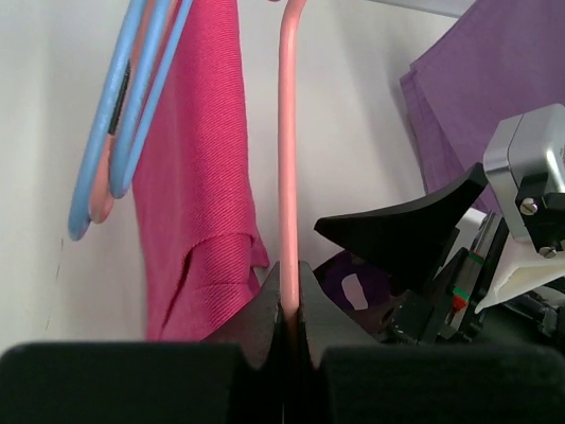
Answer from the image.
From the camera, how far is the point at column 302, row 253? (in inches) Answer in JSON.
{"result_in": 18.2}
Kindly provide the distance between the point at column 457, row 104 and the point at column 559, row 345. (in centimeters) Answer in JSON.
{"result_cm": 35.5}
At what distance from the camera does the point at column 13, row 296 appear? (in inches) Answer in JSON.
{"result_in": 14.5}
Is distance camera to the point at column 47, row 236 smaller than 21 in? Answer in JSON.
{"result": true}
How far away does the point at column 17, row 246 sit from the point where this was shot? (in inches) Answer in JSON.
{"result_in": 15.1}
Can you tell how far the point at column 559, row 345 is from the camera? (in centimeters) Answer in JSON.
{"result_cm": 19.0}
